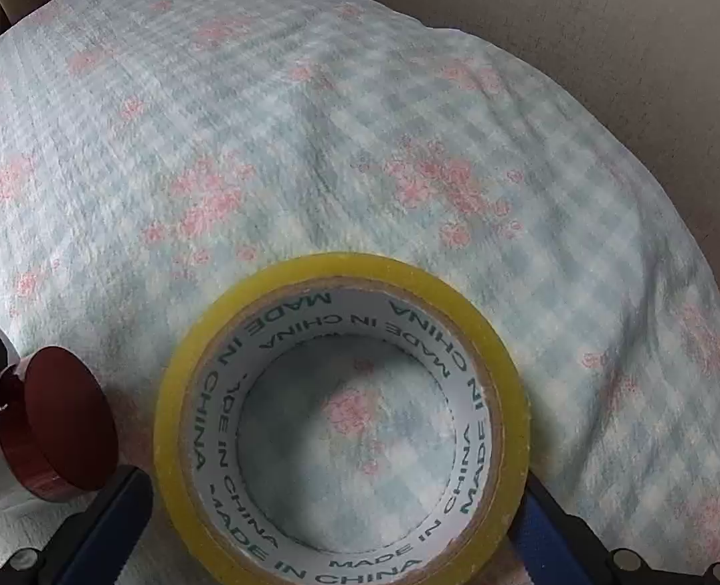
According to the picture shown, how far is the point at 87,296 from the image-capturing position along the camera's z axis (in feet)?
0.48

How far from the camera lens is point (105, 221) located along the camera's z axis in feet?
0.52

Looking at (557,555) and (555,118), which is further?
(555,118)

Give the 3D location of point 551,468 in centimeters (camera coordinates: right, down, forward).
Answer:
(6.6, 5.6, 11.7)

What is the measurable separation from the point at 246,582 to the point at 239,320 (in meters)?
0.07

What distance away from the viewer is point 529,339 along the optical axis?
0.14 metres

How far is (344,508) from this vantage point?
0.12 meters

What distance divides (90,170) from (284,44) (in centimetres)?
13.3

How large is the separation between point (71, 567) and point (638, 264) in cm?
21.6

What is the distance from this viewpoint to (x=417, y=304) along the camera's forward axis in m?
0.10

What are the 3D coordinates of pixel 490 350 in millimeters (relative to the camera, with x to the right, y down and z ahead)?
(33, 14, 100)

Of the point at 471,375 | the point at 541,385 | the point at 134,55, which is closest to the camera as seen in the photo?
the point at 471,375

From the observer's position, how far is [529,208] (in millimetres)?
160

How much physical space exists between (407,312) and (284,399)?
5.1 cm

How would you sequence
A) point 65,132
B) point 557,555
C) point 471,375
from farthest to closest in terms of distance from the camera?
1. point 65,132
2. point 471,375
3. point 557,555

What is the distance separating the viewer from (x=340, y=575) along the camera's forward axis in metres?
0.09

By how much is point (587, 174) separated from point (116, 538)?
229 mm

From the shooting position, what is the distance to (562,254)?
5.97 inches

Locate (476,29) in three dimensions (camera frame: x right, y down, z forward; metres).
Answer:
(0.131, -0.289, 0.366)

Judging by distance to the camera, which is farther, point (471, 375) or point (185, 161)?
point (185, 161)

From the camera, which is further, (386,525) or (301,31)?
(301,31)

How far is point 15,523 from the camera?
107mm

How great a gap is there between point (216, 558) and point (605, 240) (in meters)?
0.18
